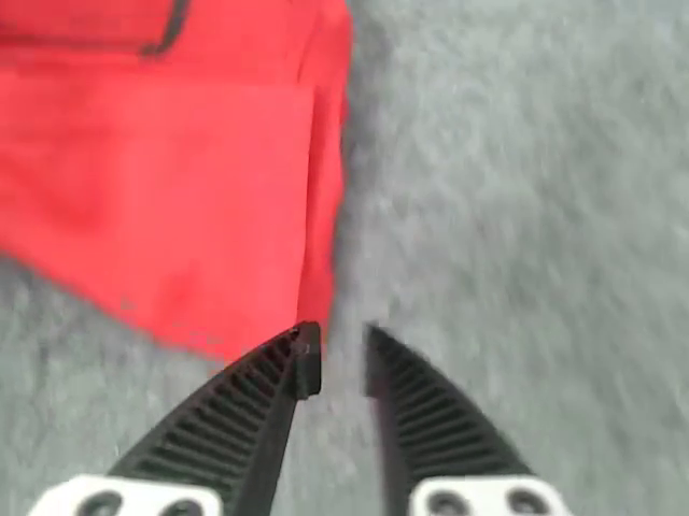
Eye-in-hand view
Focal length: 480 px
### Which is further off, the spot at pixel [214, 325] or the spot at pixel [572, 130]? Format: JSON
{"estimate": "spot at pixel [572, 130]"}

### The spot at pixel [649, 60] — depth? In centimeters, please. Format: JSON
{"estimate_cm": 19.8}

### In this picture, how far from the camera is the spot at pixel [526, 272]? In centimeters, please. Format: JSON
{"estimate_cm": 20.4}

